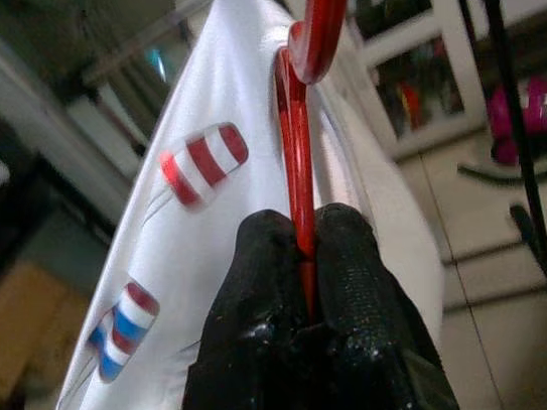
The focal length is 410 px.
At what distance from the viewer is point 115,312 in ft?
0.693

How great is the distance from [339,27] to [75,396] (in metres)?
0.242

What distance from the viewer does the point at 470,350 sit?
91.2cm

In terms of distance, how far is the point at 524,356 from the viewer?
85.6 cm

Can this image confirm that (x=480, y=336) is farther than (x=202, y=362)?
Yes

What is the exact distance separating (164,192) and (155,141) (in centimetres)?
2.7

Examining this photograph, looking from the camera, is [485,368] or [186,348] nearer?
[186,348]

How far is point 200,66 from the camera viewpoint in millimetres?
194

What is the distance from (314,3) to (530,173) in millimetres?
868

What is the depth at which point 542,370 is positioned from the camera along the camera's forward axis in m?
0.827

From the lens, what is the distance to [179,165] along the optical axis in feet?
0.669

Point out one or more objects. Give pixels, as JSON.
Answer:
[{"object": "red hanger", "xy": [303, 134]}]

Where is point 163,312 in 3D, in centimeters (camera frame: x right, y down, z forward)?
(-5.7, 5.6, 21.4)

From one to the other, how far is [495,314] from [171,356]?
915 millimetres

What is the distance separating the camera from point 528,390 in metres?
0.823

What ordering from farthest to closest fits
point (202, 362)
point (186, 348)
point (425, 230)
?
point (186, 348)
point (425, 230)
point (202, 362)

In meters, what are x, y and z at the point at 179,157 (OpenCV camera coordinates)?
(-0.047, -0.024, 0.204)

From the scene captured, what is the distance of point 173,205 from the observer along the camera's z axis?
0.679ft
